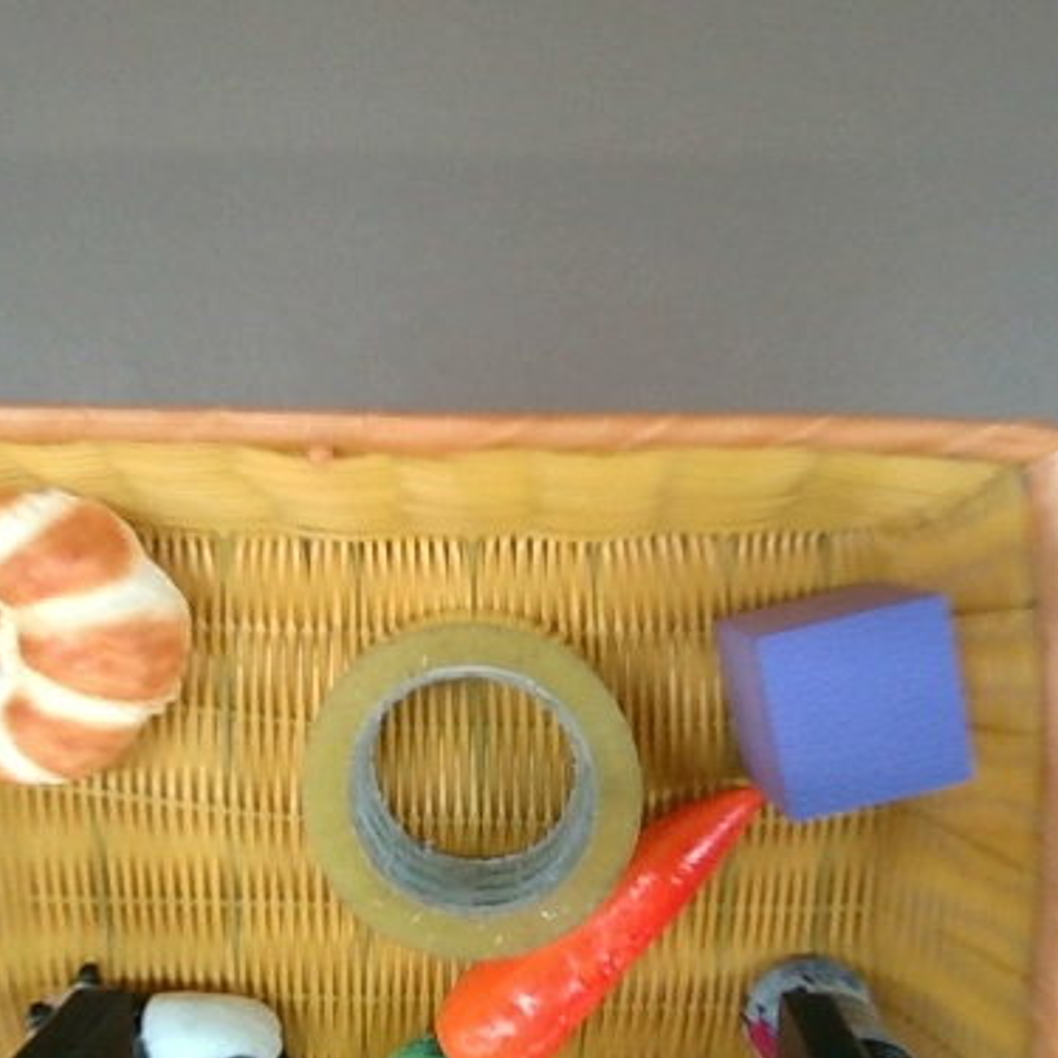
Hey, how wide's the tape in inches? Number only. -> 4.3
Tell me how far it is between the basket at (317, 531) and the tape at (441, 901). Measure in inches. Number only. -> 5.3
